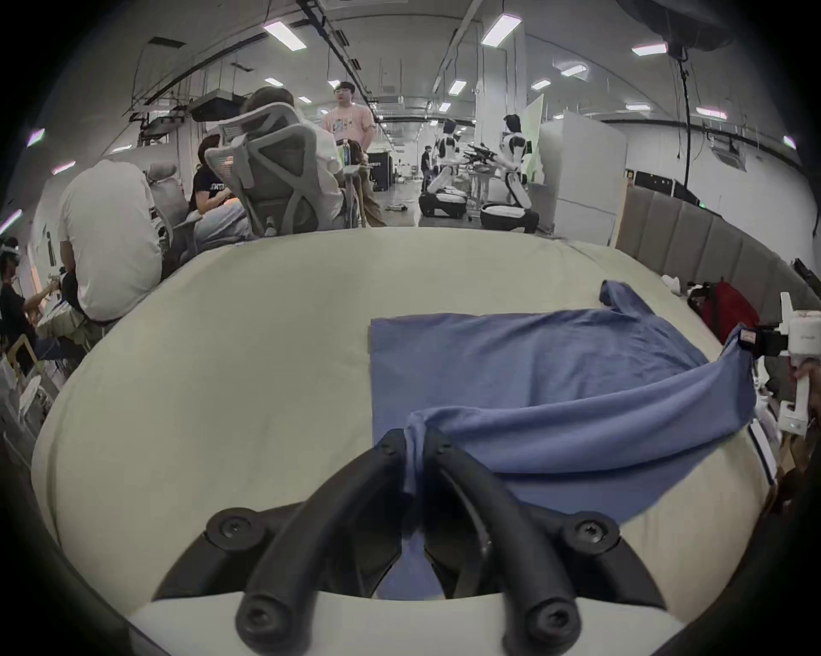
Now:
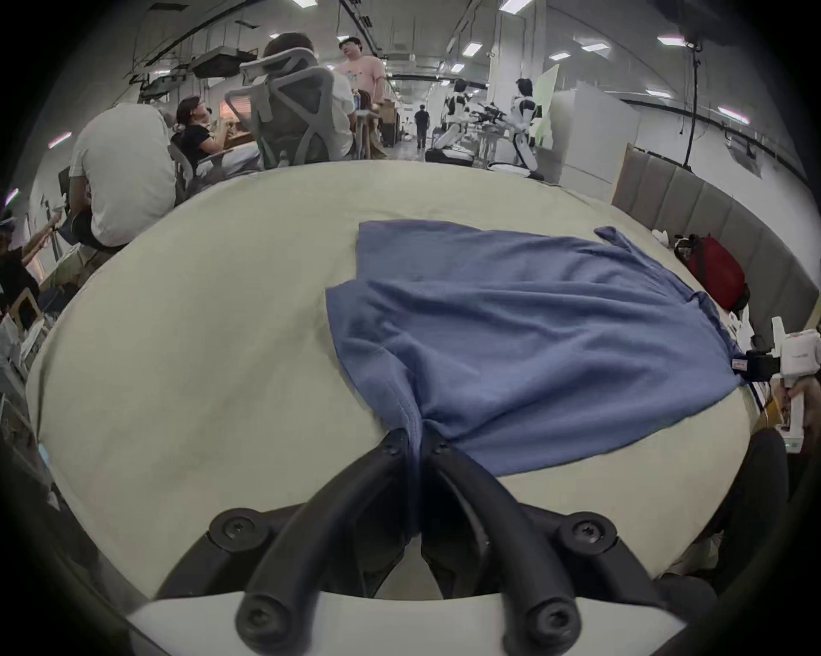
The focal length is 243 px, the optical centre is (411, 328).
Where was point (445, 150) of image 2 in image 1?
[438, 194]
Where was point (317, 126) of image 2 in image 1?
[303, 189]
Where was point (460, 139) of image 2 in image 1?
[452, 180]
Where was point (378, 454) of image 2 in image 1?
on the gripper
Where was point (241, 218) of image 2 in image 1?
[213, 347]
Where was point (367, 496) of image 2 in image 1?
on the gripper
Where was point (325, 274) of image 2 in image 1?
hidden
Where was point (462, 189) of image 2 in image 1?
[465, 285]
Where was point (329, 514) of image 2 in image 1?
on the gripper
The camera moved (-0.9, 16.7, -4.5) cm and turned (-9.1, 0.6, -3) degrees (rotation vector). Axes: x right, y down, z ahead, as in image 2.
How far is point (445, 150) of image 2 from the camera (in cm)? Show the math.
Same point in image 1: (438, 194)
Lens distortion: too large to triangulate
Depth ≈ 296.8 cm
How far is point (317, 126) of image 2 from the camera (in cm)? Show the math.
Same point in image 1: (303, 189)
Lens distortion: too large to triangulate
Depth ≈ 77.0 cm
